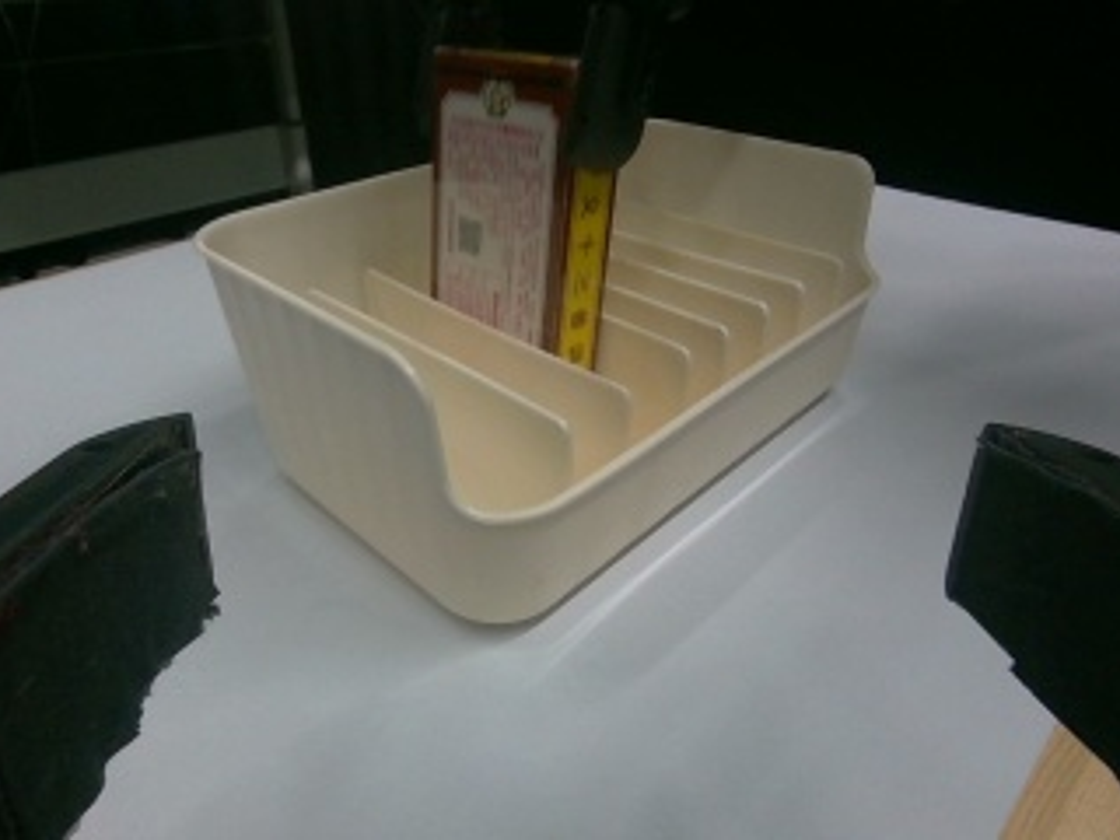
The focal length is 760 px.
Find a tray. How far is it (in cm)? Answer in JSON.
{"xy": [498, 463], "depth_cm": 22.4}
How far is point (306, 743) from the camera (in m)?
0.193
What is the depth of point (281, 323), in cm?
20.8
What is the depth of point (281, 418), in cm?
24.4
